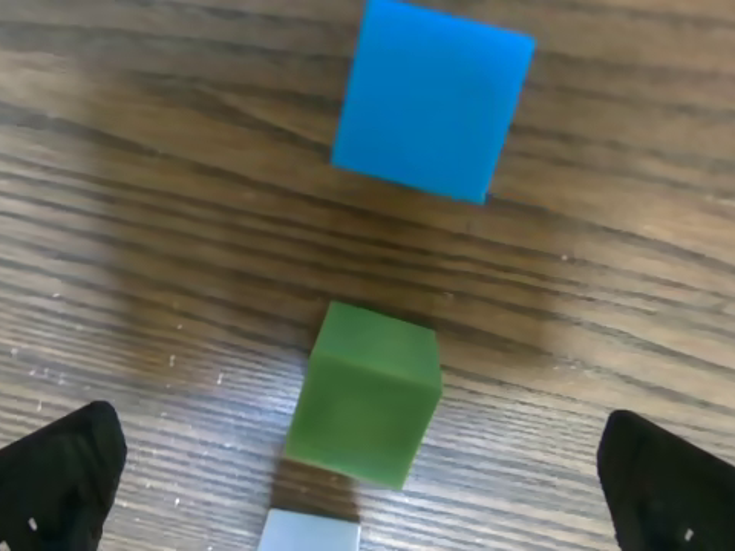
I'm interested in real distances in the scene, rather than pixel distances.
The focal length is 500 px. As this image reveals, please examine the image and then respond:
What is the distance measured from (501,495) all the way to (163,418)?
9.1 cm

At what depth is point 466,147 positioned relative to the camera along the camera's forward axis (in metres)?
0.079

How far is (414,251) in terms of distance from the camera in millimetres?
112

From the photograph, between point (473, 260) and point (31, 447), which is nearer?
point (31, 447)

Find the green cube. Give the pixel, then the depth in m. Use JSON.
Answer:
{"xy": [366, 394], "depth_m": 0.093}

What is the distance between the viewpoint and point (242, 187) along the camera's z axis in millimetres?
110

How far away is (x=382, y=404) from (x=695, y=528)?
1.99 inches

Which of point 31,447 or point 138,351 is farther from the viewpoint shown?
point 138,351

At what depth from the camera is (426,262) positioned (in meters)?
0.113

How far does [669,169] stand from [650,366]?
4.6 centimetres

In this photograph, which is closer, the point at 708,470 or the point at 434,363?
the point at 708,470

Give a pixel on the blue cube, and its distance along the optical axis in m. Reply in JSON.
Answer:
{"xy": [432, 100], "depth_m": 0.078}

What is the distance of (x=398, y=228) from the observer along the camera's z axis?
111mm

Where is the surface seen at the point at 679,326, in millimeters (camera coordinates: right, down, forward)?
(71, 12, 115)

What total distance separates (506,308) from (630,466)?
0.040 m

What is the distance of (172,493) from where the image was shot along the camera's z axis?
0.137m

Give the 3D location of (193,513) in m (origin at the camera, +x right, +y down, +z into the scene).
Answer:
(-0.049, 0.067, 0.139)

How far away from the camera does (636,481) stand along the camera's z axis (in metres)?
0.086

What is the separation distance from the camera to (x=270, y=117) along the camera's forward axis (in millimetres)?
105
